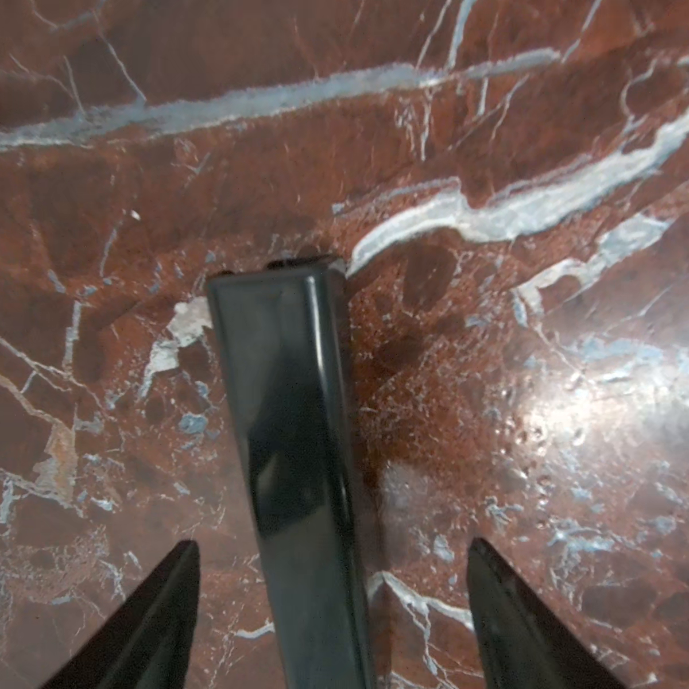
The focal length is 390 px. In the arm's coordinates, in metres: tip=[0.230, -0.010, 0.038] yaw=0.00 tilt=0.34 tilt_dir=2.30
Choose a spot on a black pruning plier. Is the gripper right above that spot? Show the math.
Black pruning plier: pixel (291, 417)
Where the gripper would land: (332, 560)
Offset right in the picture ≈ -0.007 m
Offset up in the picture ≈ 0.037 m
Picture right, in the arm's axes = (cos(yaw), sin(yaw)) = (cos(0.00), sin(0.00)) = (1.000, 0.000)
Picture up, in the arm's axes = (-sin(yaw), cos(yaw)) = (0.000, 1.000)
Move = offset right × picture right + offset up × picture up = -0.007 × (1.000, 0.000) + 0.037 × (0.000, 1.000) = (-0.007, 0.037) m
Target = tip + move = (0.230, -0.010) + (-0.007, 0.037) = (0.223, 0.027) m
Distance to move = √((-0.007)² + 0.037²) = 0.038 m
Lined up (within 0.02 m)? 0.038 ≥ 0.02, so no
